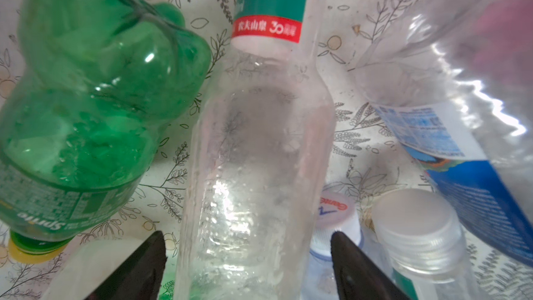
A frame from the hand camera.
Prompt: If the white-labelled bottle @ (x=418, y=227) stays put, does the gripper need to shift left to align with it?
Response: no

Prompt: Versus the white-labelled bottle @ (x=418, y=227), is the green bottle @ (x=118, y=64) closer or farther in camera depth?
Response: closer

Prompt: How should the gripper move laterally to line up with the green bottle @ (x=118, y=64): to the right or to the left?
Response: left

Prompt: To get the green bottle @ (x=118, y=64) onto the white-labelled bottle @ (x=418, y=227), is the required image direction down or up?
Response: down

